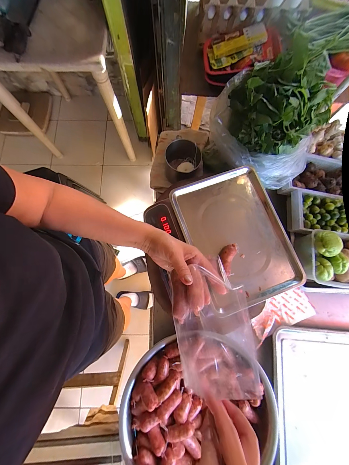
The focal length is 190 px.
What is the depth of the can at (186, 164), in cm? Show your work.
Endpoints: (182, 138), (182, 180)
Real size ≈ 14.5 cm
Apparent size = 180 − 138 = 42 px
Distance = focal length × real size / apparent size = 190 × 14.5 / 42 = 65.6 cm
